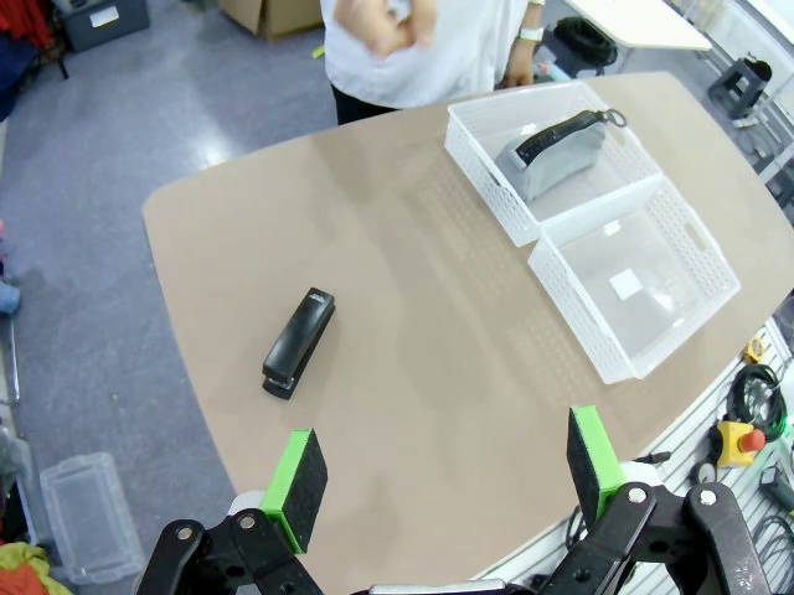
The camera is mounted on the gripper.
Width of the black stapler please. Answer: Somewhere near 36mm.
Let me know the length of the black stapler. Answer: It's 119mm long.
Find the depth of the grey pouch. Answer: Around 599mm.
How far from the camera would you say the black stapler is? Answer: I'd estimate 436mm.
